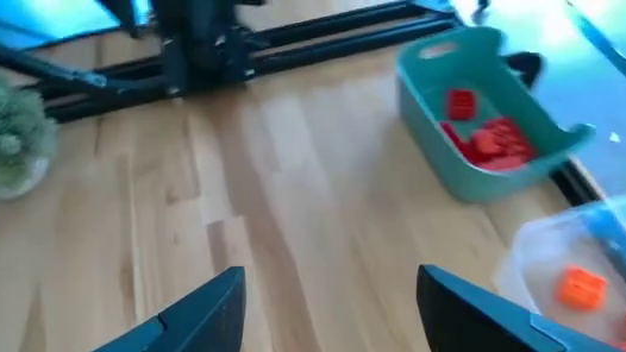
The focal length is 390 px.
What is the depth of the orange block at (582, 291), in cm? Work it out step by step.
Actual span ≈ 3.7 cm
Edges: (575, 307), (591, 272)
Apparent span = √((591 − 575)² + (307 − 272)²) = 38 px
Distance from the camera = focal length × actual span / apparent span = 390 × 3.7 / 38 = 38.0 cm
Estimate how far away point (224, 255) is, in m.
0.43
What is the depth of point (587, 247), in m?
0.41
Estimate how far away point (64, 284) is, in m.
0.43
